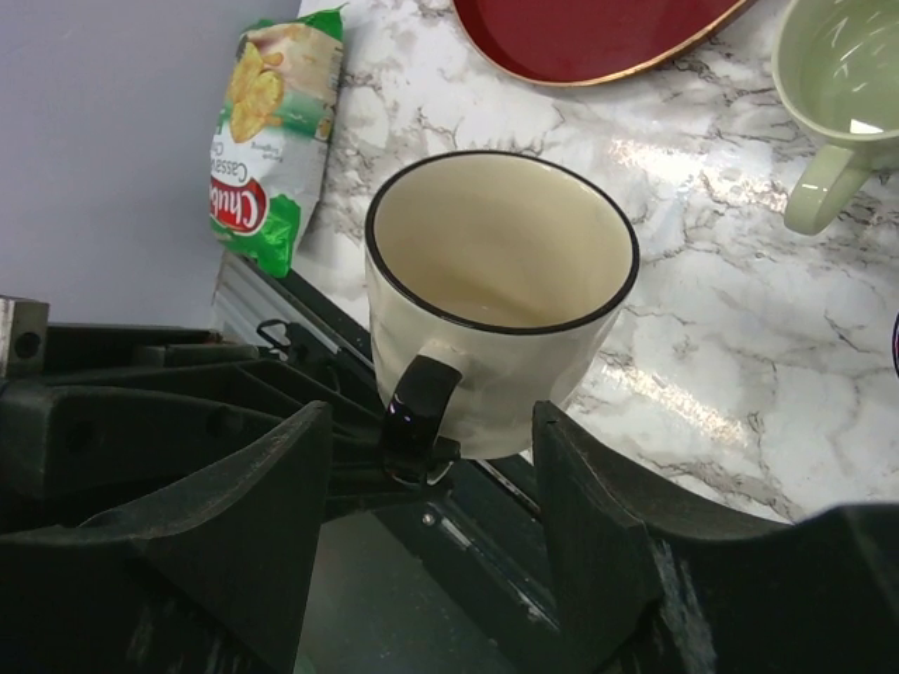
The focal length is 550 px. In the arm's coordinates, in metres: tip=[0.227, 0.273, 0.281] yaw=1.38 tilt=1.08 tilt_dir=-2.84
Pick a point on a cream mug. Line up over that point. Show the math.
Cream mug: at (503, 259)
Where the gripper would land: (430, 412)
Error right in the picture ~ -0.026 m, after correcting for the viewing angle (in raw pixels, the point is right of the landing spot)
Error up in the picture ~ 0.053 m
Picture right, in the arm's axes = (cos(yaw), sin(yaw)) = (cos(1.38), sin(1.38)) = (0.190, 0.982)
Picture up, in the arm's axes = (-sin(yaw), cos(yaw)) = (-0.982, 0.190)
Move = error right * picture right + error up * picture up = -0.026 * (0.190, 0.982) + 0.053 * (-0.982, 0.190) = (-0.057, -0.015) m
Goal = tip + move = (0.227, 0.273) + (-0.057, -0.015) = (0.170, 0.258) m
Length of the move = sqrt((-0.057)**2 + (-0.015)**2) = 0.059 m
Already lined up (within 0.02 m)? 0.059 >= 0.02, so no
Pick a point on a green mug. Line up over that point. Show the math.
Green mug: at (835, 63)
Where the gripper would land: (430, 412)
Error right in the picture ~ 0.067 m
Error up in the picture ~ 0.169 m
Picture right, in the arm's axes = (cos(yaw), sin(yaw)) = (cos(1.38), sin(1.38)) = (0.190, 0.982)
Picture up, in the arm's axes = (-sin(yaw), cos(yaw)) = (-0.982, 0.190)
Move = error right * picture right + error up * picture up = 0.067 * (0.190, 0.982) + 0.169 * (-0.982, 0.190) = (-0.153, 0.098) m
Goal = tip + move = (0.227, 0.273) + (-0.153, 0.098) = (0.074, 0.371) m
Length of the move = sqrt((-0.153)**2 + 0.098**2) = 0.182 m
Already lined up (within 0.02 m)? 0.182 >= 0.02, so no
